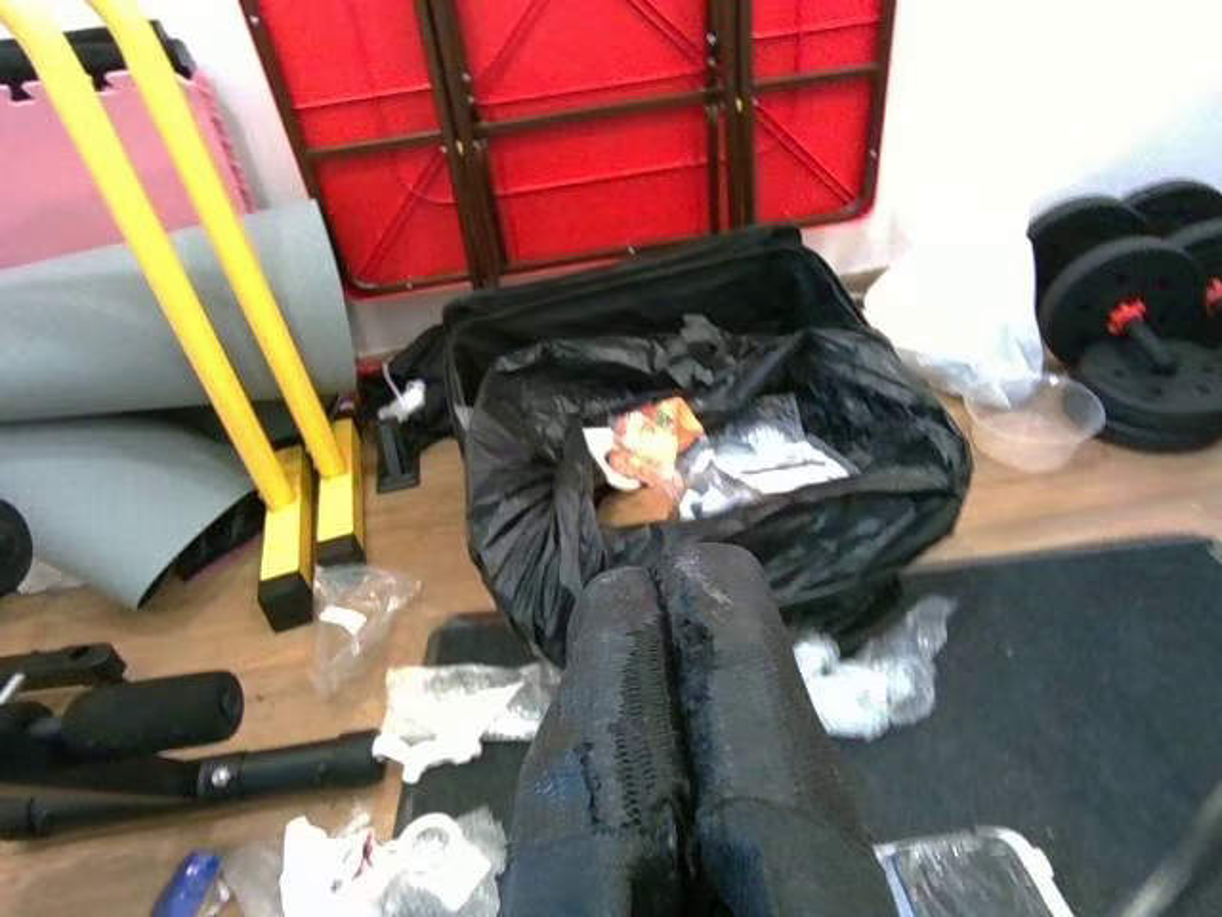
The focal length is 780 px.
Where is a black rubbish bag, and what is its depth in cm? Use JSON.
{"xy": [736, 329], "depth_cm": 98.8}
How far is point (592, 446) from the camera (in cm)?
88.8
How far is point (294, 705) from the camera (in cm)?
85.4
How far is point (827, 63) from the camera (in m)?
1.08
